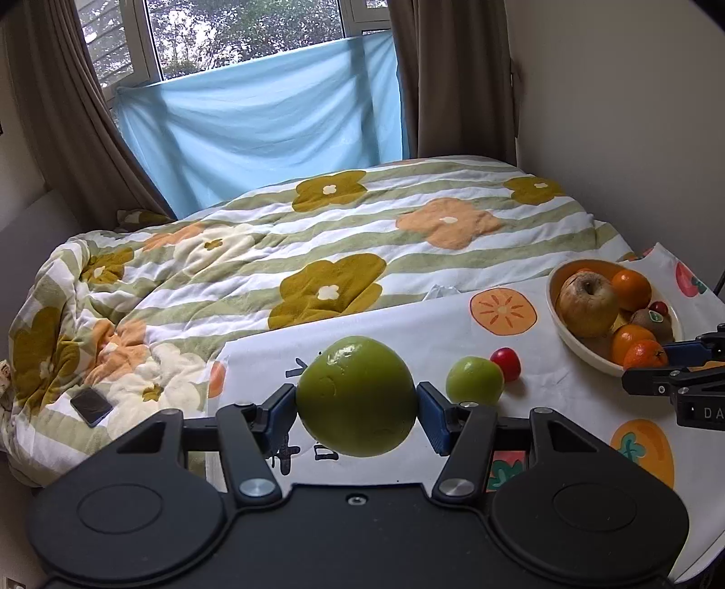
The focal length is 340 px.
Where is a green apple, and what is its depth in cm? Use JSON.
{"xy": [356, 395], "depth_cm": 12.9}
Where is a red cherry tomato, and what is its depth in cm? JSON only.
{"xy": [504, 356], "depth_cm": 31.2}
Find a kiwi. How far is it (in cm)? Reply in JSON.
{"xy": [640, 317], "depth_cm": 29.1}
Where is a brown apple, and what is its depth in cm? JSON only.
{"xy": [587, 305], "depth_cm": 29.4}
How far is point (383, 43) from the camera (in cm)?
117.8
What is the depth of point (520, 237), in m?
0.822
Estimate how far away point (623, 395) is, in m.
0.270
